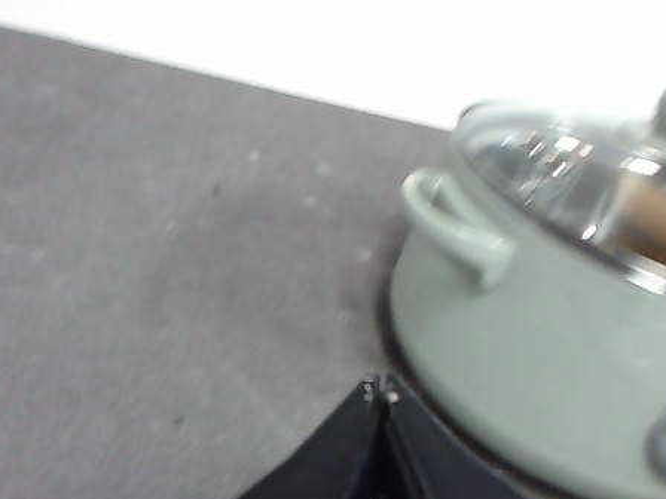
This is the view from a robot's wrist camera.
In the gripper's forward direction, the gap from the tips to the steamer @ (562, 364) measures 16 centimeters.
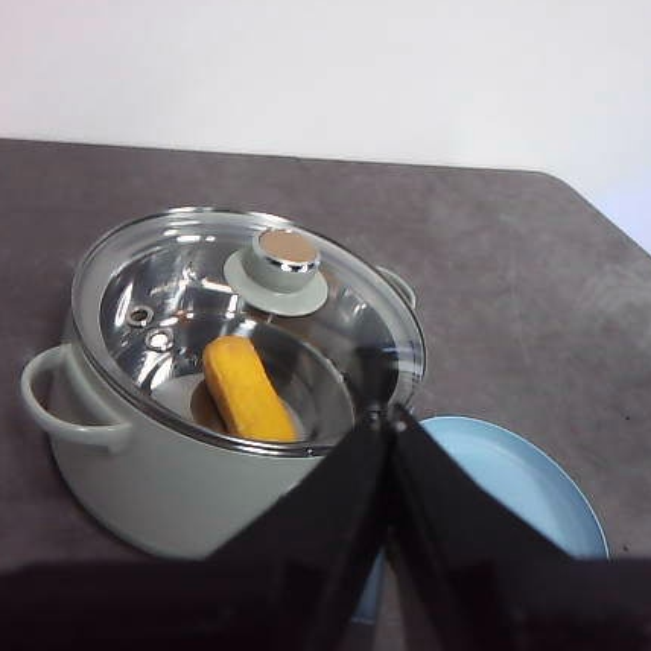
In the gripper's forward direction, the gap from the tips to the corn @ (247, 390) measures 31 centimeters.
